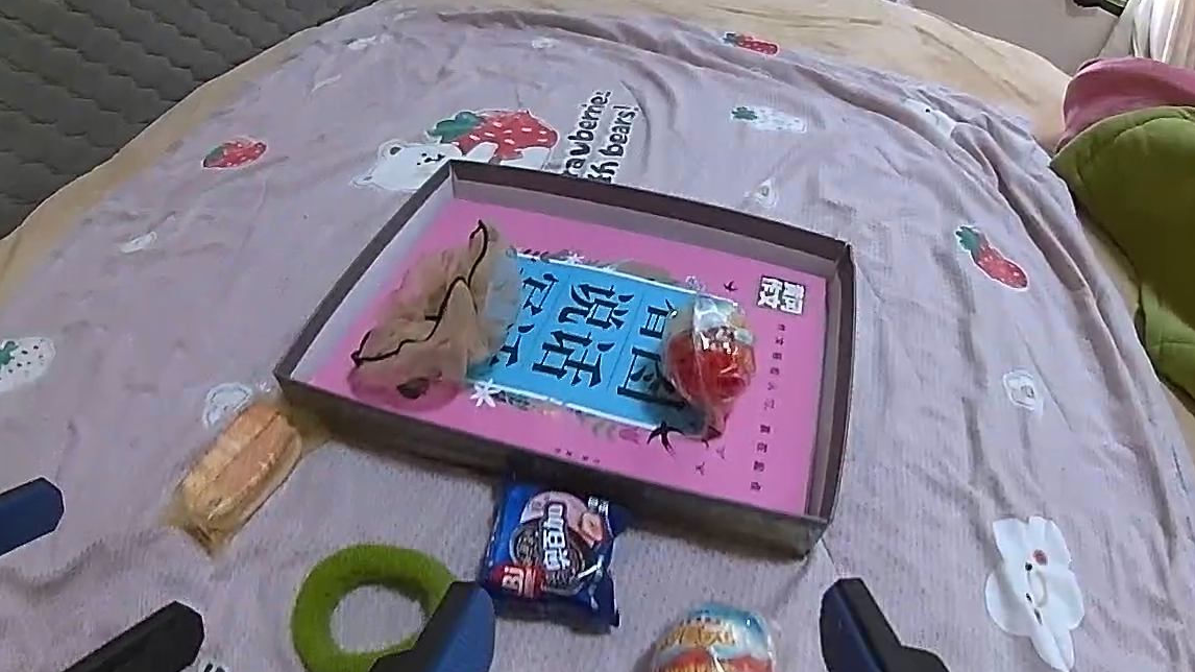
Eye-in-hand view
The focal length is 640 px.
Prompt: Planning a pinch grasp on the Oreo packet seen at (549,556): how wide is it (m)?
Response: 0.054m

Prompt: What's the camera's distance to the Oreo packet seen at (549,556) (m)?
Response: 0.269m

